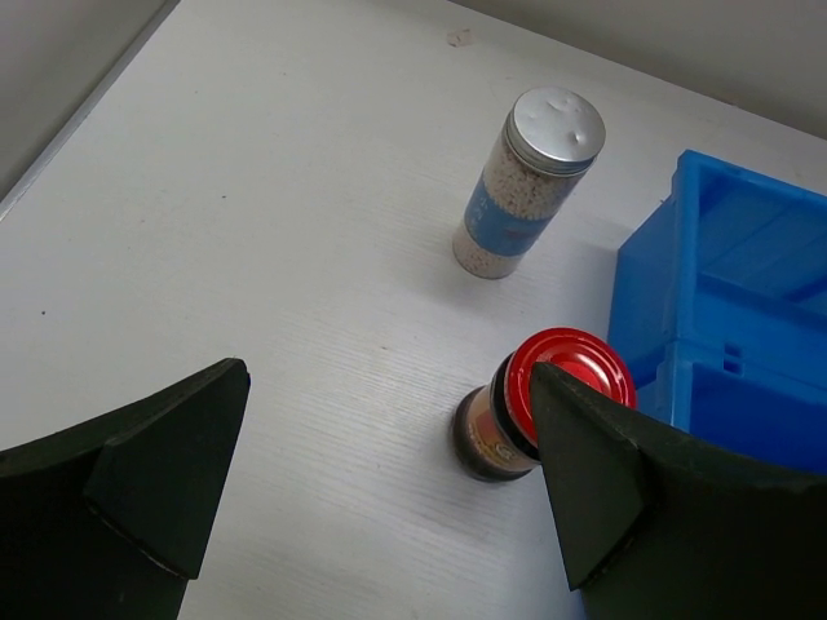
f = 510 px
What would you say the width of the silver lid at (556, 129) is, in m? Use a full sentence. The breadth of the silver lid at (556, 129) is about 0.056m.
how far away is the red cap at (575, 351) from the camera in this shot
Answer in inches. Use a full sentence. The red cap at (575, 351) lies at roughly 9.9in from the camera.
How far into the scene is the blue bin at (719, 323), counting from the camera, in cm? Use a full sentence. The z-distance from the camera to the blue bin at (719, 323) is 43.2cm.
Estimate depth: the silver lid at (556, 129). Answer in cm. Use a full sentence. The range from the camera to the silver lid at (556, 129) is 29.2cm.
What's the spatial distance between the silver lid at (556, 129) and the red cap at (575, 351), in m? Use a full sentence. The 3D distance between the silver lid at (556, 129) and the red cap at (575, 351) comes to 0.131m.
